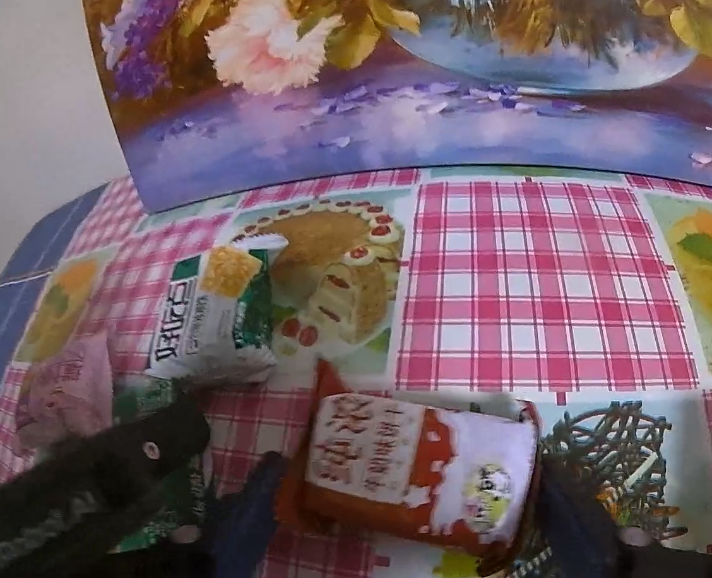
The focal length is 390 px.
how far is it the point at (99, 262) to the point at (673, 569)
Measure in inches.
15.5

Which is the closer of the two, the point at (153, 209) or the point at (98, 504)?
point at (98, 504)

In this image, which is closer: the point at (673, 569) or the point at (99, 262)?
point at (673, 569)

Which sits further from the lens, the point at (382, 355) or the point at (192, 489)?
point at (382, 355)

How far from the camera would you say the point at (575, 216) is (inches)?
6.8

